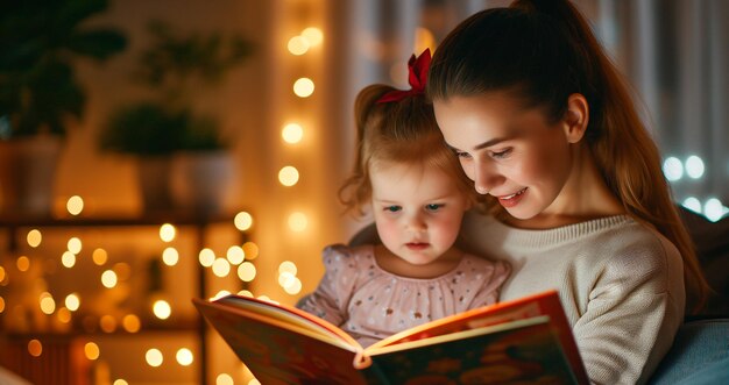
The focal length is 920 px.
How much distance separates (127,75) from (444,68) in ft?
7.79

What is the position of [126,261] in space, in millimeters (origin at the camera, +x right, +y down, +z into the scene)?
(-884, 255, 3416)

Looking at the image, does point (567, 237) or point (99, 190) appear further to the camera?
point (99, 190)

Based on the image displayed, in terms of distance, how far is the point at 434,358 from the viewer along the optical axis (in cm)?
103

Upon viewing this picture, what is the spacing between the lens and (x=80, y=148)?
3.44 meters

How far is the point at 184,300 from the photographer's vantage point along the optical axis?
136 inches

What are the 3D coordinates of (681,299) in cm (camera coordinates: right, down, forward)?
(44, 15, 128)

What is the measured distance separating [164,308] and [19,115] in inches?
31.8

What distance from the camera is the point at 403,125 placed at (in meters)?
1.45

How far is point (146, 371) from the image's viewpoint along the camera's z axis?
11.4ft

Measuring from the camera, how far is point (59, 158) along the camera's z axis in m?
3.10

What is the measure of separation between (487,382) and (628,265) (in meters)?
0.29

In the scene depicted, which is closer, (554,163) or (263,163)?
(554,163)

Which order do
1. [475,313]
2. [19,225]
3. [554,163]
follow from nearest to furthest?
[475,313] → [554,163] → [19,225]

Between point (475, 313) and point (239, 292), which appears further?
point (239, 292)

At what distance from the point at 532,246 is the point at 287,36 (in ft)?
6.55

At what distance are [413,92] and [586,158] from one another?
30 centimetres

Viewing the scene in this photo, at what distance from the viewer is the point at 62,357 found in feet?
9.66

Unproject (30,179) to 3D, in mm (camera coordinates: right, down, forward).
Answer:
(-1090, -42, 3008)

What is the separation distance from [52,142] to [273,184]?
0.75 m

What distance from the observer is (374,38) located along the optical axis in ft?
10.6

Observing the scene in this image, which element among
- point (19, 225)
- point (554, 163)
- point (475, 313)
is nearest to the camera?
point (475, 313)

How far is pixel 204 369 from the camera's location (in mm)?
2932
